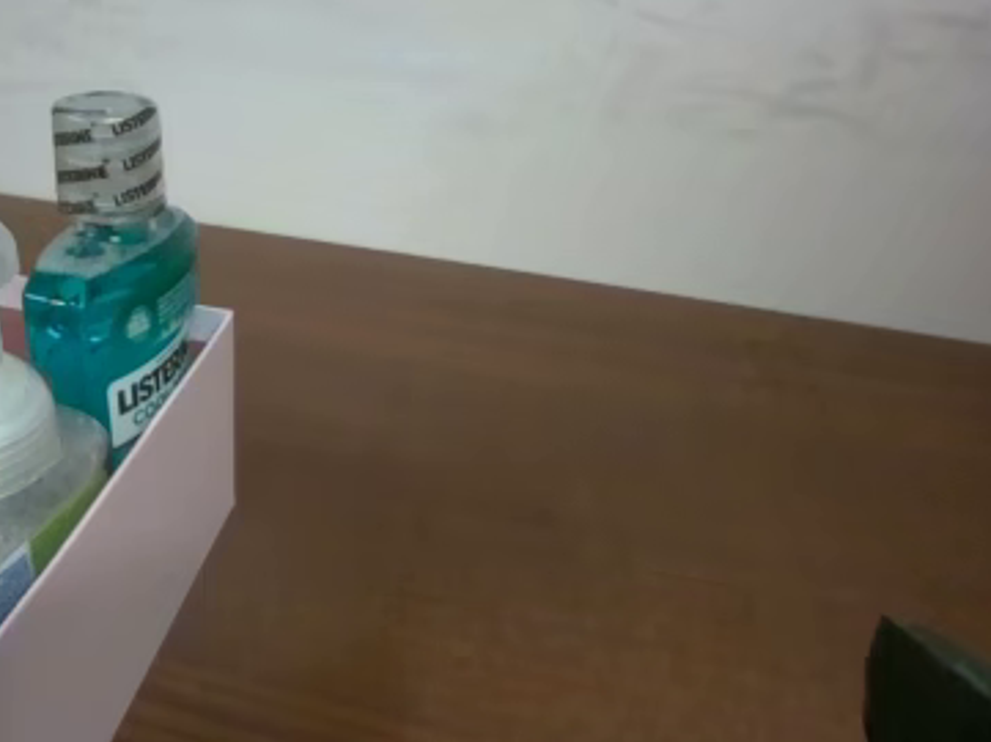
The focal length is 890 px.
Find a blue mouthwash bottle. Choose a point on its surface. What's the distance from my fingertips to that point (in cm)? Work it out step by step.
Where the fingertips would meet: at (366, 684), depth: about 9.5 cm
Blue mouthwash bottle: at (111, 295), depth: about 26.5 cm
Forward = object depth - fingertip depth = 26.5 - 9.5 = 17.0 cm
Right of the fingertips: about -7.6 cm
Down from the fingertips: about -5.3 cm
Total distance = sqrt(forward^2 + right^2 + down^2) = sqrt(17.0^2 + (-7.6)^2 + (-5.3)^2) = 19.4 cm
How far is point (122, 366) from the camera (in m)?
0.277
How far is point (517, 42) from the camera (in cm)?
55.4
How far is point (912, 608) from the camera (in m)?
0.356
